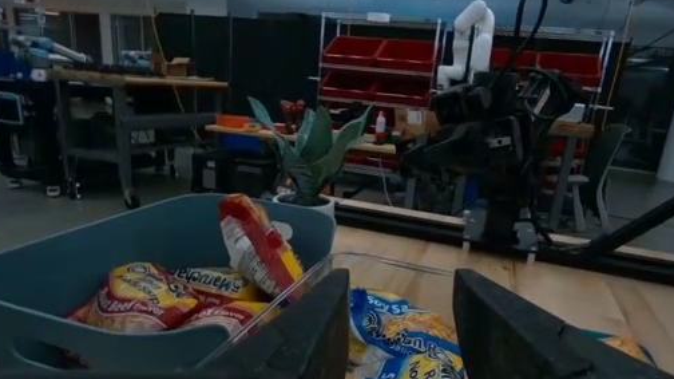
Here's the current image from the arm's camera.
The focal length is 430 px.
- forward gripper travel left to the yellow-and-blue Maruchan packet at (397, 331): 16.8 centimetres
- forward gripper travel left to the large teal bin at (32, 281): 18.3 centimetres
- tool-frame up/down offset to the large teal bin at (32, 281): down by 9.7 centimetres
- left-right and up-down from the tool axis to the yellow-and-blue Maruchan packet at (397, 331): right by 1.0 centimetres, down by 12.7 centimetres
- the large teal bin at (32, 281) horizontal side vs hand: left
